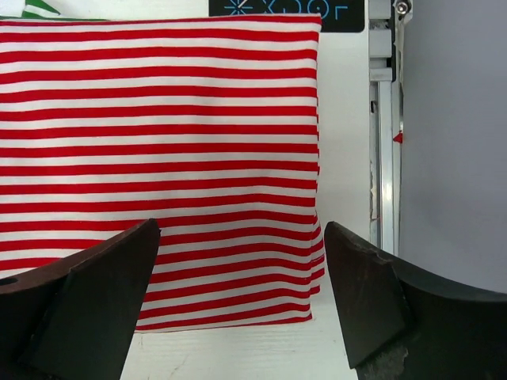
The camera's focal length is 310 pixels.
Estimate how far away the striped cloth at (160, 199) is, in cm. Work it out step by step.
Real span ≈ 19.8 cm
Opposite edges: (157, 21), (163, 330)
Span in pixels = √((163 - 157)² + (330 - 21)²) = 309 px
Depth = focal length × real span / span in pixels = 310 × 19.8 / 309 = 19.9 cm
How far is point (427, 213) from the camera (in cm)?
23.0
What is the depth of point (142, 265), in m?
0.128
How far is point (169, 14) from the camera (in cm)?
21.6
